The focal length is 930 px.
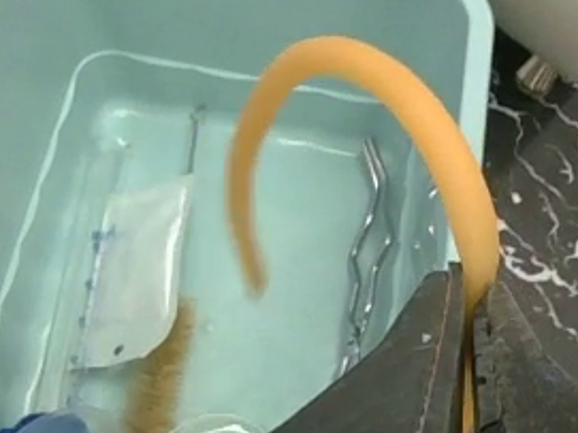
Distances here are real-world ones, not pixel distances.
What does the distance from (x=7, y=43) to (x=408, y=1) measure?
172 mm

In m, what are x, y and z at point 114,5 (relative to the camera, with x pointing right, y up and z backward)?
(-0.082, 0.104, -0.473)

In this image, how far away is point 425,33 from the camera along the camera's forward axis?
430 millimetres

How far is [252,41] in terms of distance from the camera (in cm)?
47.8

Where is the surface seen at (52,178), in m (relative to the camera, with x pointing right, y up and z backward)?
(-0.113, 0.019, -0.487)

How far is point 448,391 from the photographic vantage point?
0.345 ft

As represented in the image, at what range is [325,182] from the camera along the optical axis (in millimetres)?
523

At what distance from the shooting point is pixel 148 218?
19.41 inches

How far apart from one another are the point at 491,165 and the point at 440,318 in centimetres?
43.1

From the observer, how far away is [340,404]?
0.094 m

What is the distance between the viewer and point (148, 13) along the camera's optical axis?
476 millimetres

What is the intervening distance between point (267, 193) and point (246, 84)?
60mm

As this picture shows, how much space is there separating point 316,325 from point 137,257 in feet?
0.315

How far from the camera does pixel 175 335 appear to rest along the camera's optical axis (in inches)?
19.10

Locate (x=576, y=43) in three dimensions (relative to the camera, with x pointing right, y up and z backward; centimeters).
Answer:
(14.4, 8.7, -44.3)

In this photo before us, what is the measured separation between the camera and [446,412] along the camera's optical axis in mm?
101
